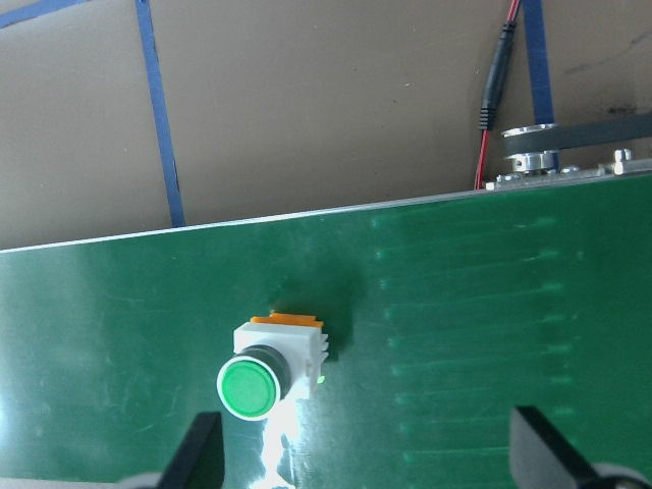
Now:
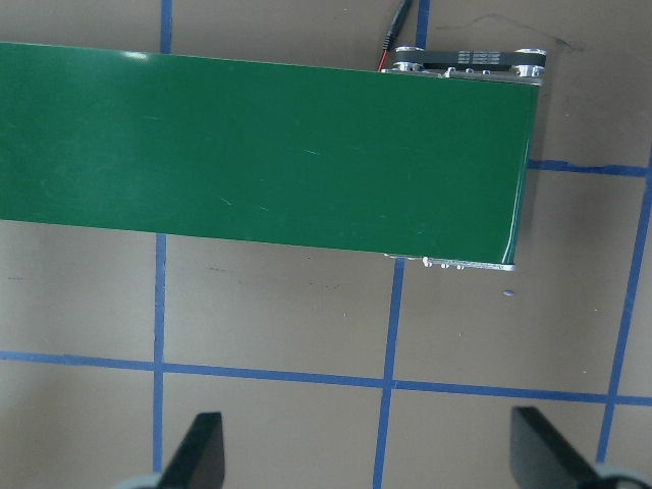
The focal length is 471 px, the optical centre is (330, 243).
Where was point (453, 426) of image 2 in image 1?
out of view
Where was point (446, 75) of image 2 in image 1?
[617, 170]
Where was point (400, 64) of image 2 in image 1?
[518, 158]
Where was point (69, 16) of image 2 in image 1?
[63, 189]
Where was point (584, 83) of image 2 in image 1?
out of view
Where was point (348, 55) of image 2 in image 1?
[426, 151]
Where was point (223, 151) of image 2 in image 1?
hidden
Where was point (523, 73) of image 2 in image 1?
out of view
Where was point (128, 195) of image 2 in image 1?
[146, 434]
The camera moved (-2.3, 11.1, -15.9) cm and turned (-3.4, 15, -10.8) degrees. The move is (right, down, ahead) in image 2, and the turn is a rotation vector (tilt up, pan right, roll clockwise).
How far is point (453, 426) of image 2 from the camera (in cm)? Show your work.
Same point in image 1: out of view, so can't triangulate
Depth by eye ≈ 50.7 cm
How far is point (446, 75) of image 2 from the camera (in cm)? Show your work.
Same point in image 1: (617, 170)
Lens distortion: small
Without the rotation = (617, 170) rotated by (3.4, -15, 10.8) degrees = (480, 190)
Parallax in y = 190 - 75 = 115 px
Pixels from centre = 190 - 243 = -53 px
Depth = (focal length · move down - pixels from centre · move ahead) / parallax = (471 · 11.1 - (-53) · (-15.9)) / 115 = (5228.1 - 842.7) / 115 = 4385.4 / 115 = 38.1 cm
